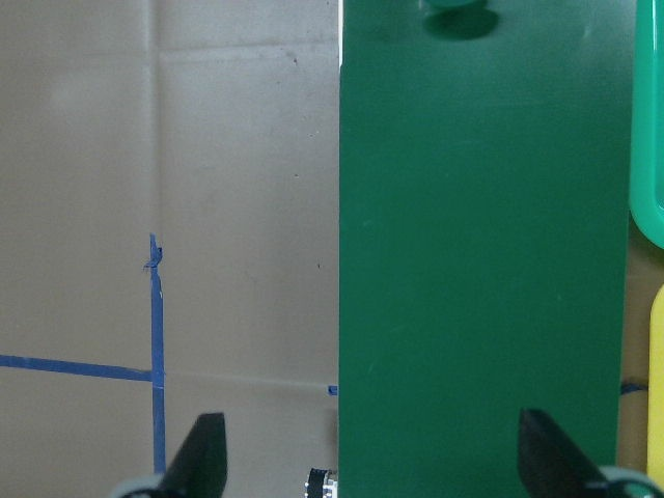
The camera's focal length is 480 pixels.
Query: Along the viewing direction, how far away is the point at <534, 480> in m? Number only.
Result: 0.134
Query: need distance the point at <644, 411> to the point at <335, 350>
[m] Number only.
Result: 0.207
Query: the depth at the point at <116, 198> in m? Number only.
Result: 0.375
